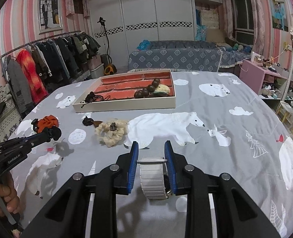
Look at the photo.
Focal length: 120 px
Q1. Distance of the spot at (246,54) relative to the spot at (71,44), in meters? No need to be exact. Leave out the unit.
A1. 2.85

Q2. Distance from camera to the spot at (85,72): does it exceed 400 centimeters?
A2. nope

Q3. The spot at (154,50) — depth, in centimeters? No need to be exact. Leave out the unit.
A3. 137

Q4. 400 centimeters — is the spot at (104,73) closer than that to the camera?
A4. yep

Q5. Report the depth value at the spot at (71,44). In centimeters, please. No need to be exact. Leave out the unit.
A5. 149

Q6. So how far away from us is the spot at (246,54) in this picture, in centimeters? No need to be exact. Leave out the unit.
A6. 121

